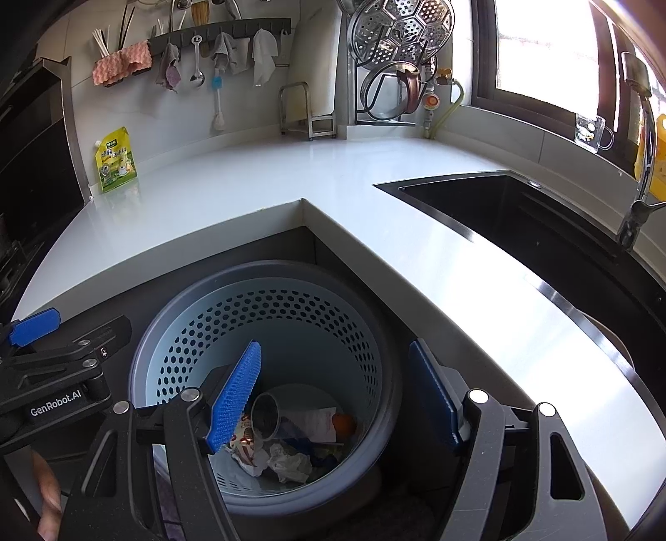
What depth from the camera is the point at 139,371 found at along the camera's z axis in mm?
191

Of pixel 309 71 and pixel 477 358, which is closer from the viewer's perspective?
pixel 477 358

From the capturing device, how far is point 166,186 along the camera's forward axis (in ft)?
1.292

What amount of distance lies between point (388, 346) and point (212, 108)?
804mm

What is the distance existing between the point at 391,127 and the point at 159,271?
2.230 feet

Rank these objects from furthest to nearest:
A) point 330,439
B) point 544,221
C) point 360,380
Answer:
point 544,221
point 330,439
point 360,380

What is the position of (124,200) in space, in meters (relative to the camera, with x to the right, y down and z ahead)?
(-0.434, -0.172, 0.375)

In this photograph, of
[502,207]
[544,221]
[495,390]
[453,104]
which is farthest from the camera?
[453,104]

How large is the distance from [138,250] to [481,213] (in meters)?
0.565

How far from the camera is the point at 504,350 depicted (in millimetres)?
125

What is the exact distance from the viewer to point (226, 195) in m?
0.310

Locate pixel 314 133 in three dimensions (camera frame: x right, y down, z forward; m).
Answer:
(-0.052, -0.390, 0.579)

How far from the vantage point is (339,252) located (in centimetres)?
25.1

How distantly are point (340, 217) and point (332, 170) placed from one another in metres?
0.167

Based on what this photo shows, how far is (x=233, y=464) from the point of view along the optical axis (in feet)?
0.877

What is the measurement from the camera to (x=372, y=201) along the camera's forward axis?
0.274m

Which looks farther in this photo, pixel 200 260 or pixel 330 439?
pixel 330 439

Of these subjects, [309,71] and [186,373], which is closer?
[186,373]

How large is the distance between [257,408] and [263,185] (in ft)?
1.105

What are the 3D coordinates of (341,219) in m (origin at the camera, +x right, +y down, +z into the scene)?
(0.007, -0.061, 0.241)

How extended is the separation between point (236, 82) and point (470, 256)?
0.801m

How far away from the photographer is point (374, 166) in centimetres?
38.9

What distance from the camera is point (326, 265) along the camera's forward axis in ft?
1.063
